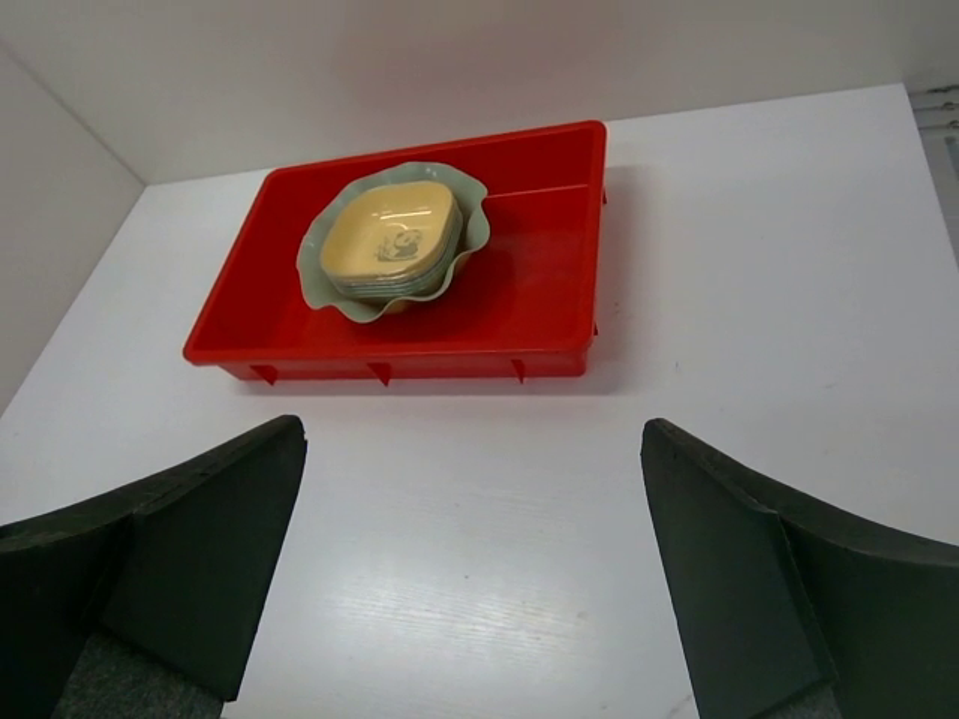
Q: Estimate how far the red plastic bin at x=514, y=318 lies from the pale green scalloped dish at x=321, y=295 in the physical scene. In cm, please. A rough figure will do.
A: Best guess: 21 cm.
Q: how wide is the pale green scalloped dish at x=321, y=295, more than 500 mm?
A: No
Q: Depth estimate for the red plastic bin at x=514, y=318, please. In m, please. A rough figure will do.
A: Depth: 0.61 m.
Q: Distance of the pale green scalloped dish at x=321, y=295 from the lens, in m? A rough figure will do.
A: 0.63 m.
